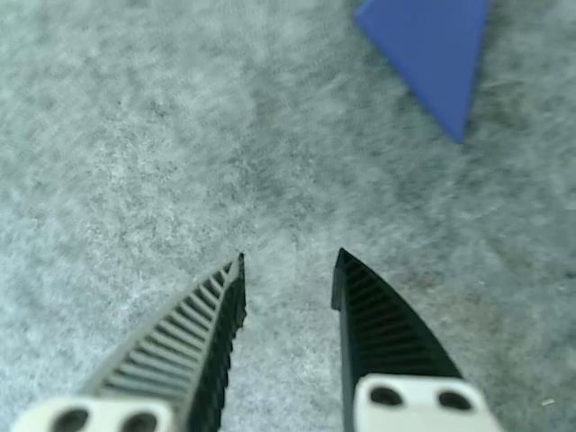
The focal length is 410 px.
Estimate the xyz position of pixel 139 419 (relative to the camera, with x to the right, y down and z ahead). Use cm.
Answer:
(-2.5, 3.4, 6.9)

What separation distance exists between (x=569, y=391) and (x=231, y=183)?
14.9 cm

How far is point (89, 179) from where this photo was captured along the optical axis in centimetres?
13.4

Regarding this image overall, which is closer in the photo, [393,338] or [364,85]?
[393,338]

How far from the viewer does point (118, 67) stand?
0.122 m

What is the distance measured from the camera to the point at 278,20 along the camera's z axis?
0.117 metres

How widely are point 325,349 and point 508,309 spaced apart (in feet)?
0.217

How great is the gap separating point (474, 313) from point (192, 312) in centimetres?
10.1

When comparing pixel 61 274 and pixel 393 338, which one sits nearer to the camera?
pixel 393 338

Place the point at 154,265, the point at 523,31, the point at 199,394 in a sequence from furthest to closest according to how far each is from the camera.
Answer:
the point at 154,265
the point at 523,31
the point at 199,394

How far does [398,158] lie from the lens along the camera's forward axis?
0.422 feet

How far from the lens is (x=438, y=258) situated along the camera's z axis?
139 millimetres

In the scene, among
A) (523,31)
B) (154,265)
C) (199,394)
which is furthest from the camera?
(154,265)

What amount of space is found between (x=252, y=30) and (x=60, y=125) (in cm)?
6.7

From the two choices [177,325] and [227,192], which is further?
[227,192]

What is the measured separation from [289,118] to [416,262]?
2.55 inches

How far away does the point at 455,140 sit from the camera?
0.120 meters

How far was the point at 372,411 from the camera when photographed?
2.76 inches

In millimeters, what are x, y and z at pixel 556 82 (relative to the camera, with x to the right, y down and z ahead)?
(79, -40, 120)

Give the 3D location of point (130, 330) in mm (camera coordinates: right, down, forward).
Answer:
(-58, 42, 152)

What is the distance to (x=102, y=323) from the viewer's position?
152 mm

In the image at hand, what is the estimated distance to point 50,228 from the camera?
0.140 m

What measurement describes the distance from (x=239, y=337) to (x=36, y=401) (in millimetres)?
90
